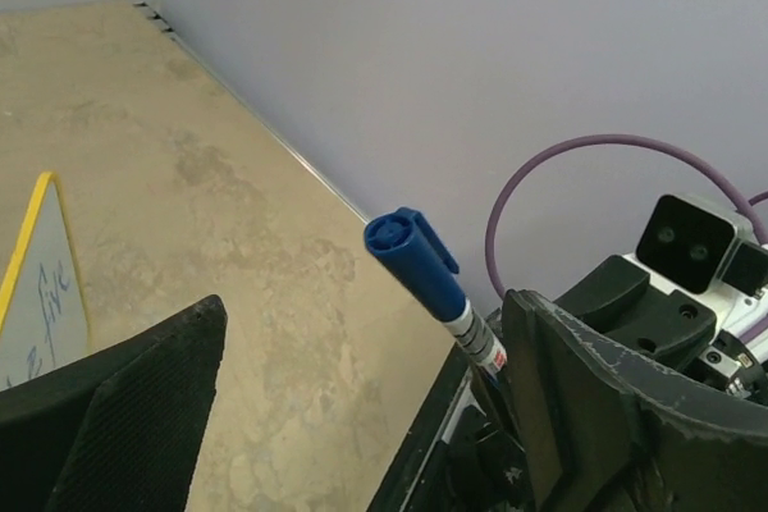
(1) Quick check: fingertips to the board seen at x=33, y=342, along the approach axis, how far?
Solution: 0.072 m
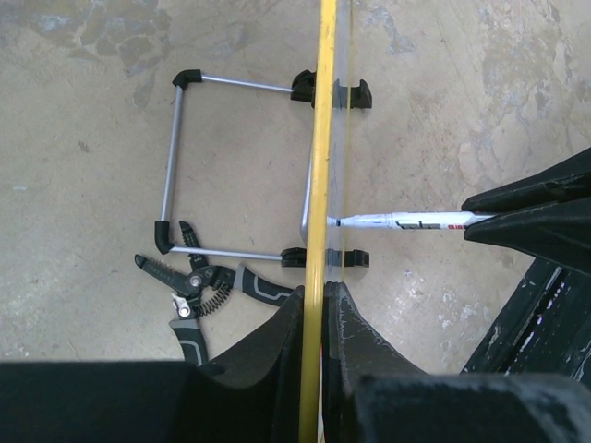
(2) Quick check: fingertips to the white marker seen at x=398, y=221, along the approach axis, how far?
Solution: 0.068 m
